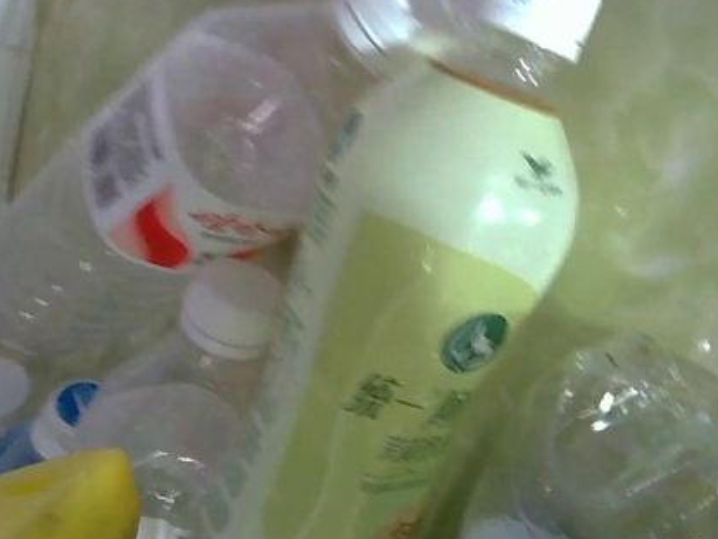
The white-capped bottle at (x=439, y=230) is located 59 millimetres from the end effector's fingertips.
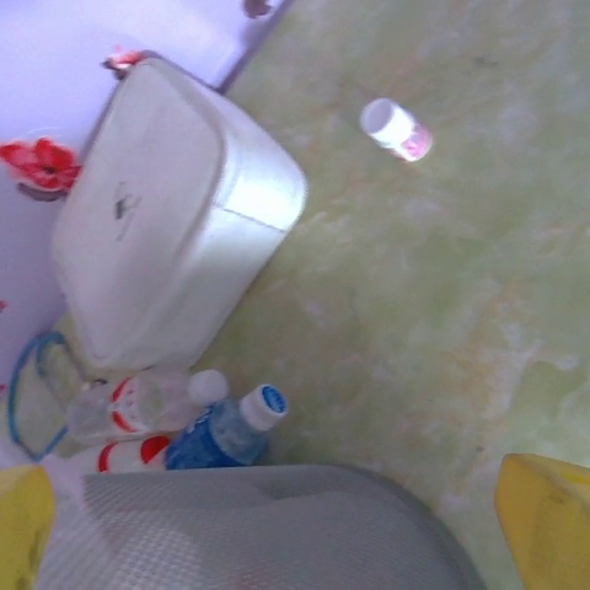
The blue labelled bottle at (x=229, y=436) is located 284 millimetres from the end effector's fingertips.
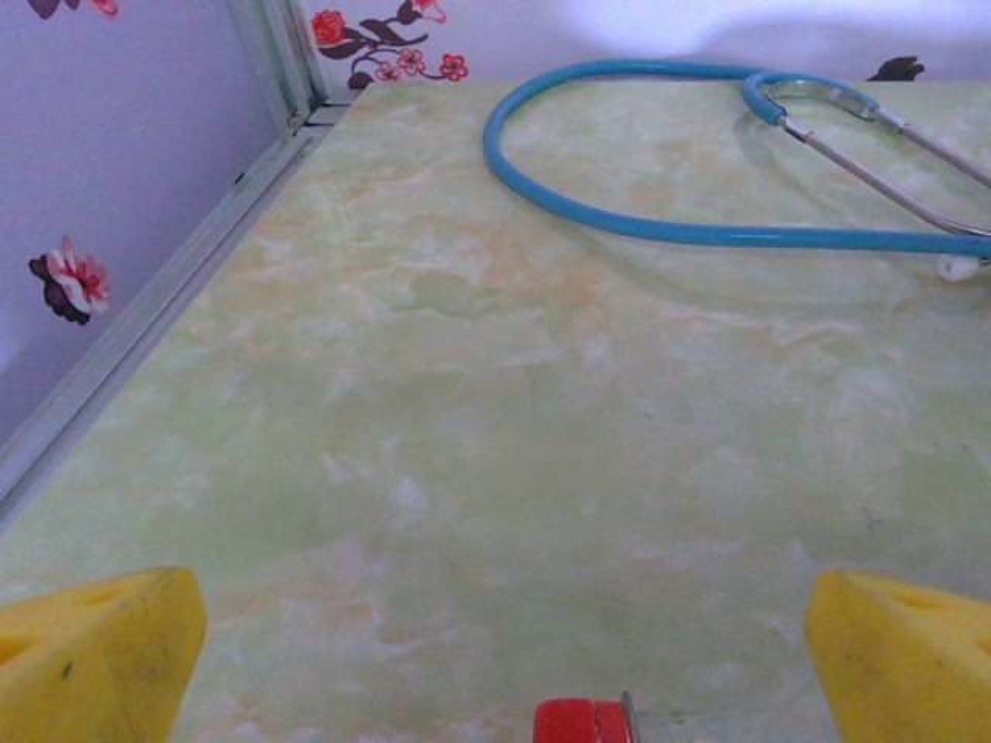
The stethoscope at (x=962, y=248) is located 234 millimetres from the end effector's fingertips.
